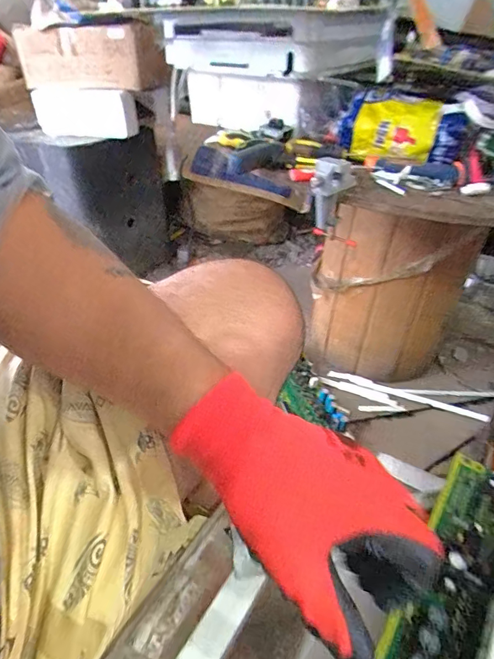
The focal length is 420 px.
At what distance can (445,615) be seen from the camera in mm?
266

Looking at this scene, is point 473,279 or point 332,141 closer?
point 332,141

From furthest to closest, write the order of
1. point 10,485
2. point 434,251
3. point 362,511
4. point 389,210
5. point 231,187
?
point 231,187
point 434,251
point 389,210
point 10,485
point 362,511

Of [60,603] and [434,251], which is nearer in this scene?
[60,603]

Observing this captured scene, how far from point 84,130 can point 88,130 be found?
10 mm

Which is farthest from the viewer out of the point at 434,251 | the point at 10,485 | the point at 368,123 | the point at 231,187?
the point at 231,187

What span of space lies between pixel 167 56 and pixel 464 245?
61.7 cm

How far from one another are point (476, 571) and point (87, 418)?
0.281 metres

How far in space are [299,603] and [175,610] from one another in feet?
0.469

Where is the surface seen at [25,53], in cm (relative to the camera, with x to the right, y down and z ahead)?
(-53.4, -66.6, 101.0)

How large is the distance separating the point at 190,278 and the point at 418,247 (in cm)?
54.2

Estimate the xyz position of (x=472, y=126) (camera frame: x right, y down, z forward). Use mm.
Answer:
(291, -262, 541)

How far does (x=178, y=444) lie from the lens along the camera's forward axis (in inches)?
9.33

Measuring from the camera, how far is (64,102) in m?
1.033

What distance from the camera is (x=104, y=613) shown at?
0.885 ft

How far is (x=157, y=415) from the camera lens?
240mm

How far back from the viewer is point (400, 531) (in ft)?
0.719

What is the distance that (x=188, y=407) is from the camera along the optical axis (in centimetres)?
23.4

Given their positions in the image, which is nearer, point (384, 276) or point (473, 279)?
point (384, 276)

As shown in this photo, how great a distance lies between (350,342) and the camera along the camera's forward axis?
90.2 cm

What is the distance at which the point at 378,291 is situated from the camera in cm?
79.1

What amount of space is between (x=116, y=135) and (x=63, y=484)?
957 mm

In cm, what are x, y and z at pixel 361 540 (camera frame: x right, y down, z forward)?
(5.9, 10.9, 21.6)
